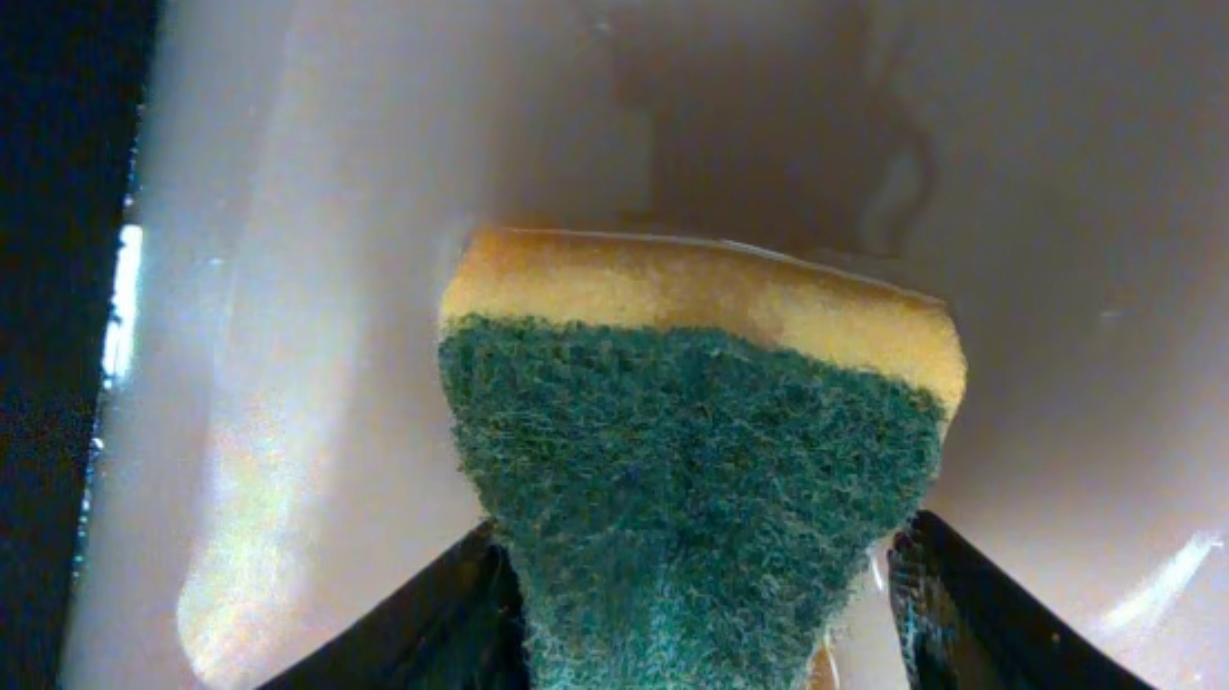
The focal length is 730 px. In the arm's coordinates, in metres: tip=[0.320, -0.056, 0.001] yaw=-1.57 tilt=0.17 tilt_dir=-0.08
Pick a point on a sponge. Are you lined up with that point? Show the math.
Sponge: at (704, 390)
Where the gripper would land: (709, 546)
Error right in the image ≈ -0.001 m
Error up in the image ≈ 0.033 m
Image right, in the arm's axes = (cos(yaw), sin(yaw)) = (cos(-1.57), sin(-1.57)) = (0.001, -1.000)
Image up, in the arm's axes = (-sin(yaw), cos(yaw)) = (1.000, 0.001)
Move = error right × image right + error up × image up = -0.001 × (0.001, -1.000) + 0.033 × (1.000, 0.001) = (0.033, 0.001) m
New position = tip + move = (0.320, -0.056) + (0.033, 0.001) = (0.353, -0.055) m
Length of the move = √(0.033² + 0.001²) = 0.033 m
Lined up (within 0.02 m)? 0.033 ≥ 0.02, so no
